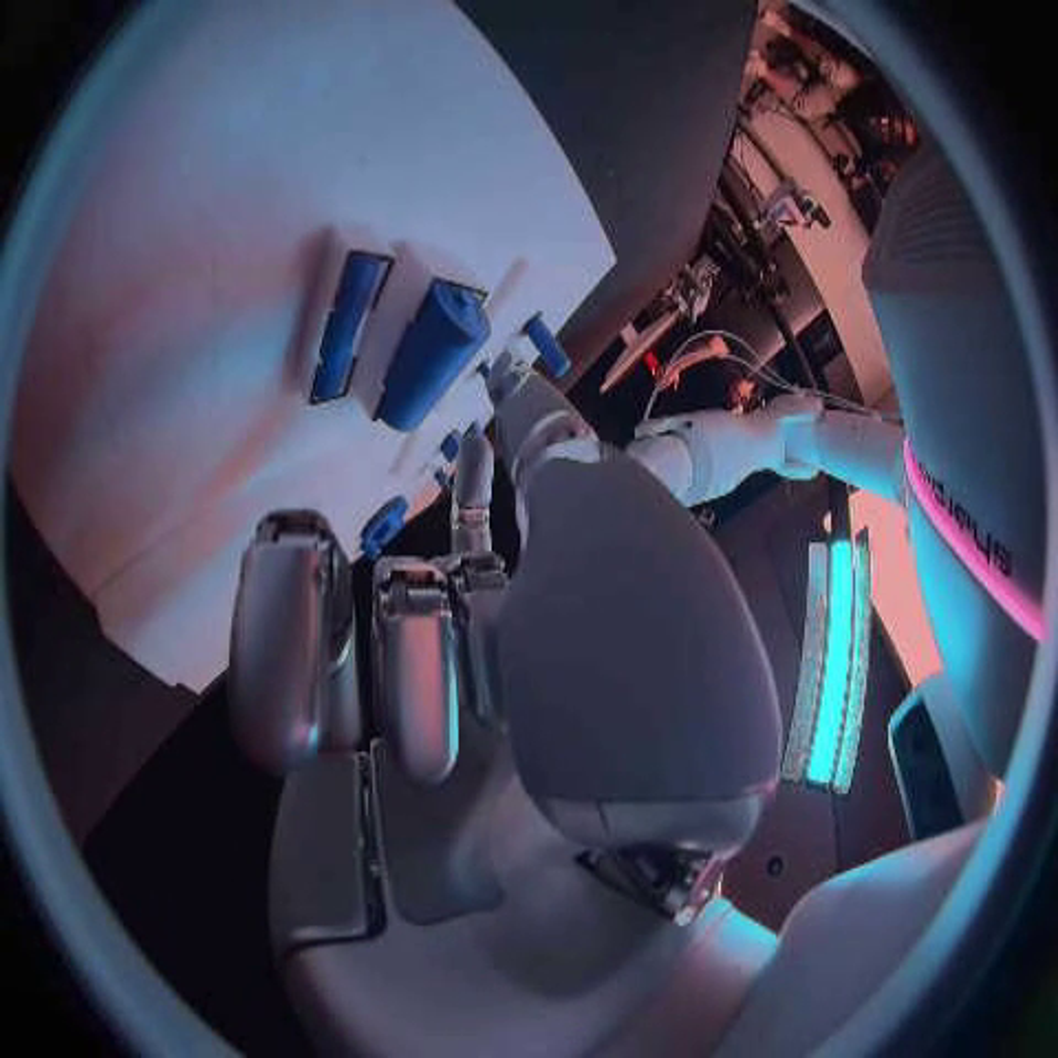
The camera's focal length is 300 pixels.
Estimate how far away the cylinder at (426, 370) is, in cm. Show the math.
Physical span ≈ 6.4 cm
Edge pixels: (394, 429), (471, 290)
Apparent span = √((471 - 394)² + (429 - 290)²) = 159 px
Distance from the camera = focal length × physical span / apparent span = 300 × 6.4 / 159 = 12.1 cm
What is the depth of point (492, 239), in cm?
12.0
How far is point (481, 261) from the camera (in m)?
0.13
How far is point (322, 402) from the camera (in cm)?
10.2
